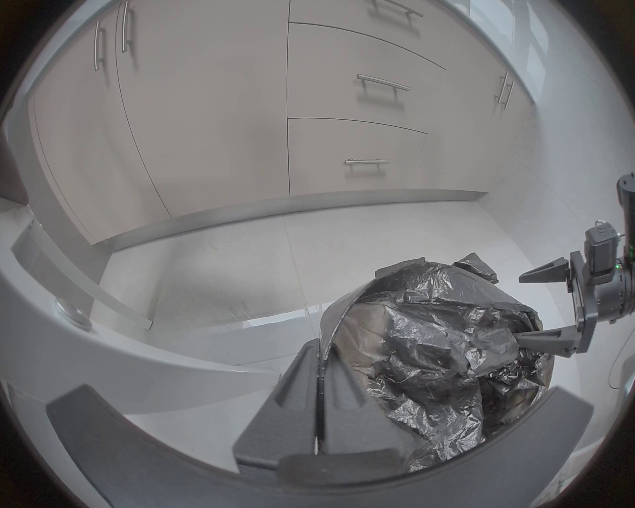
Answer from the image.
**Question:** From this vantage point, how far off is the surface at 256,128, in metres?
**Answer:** 0.329m.

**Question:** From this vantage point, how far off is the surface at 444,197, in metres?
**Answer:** 0.788m.

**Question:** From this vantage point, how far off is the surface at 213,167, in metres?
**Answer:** 0.365m.

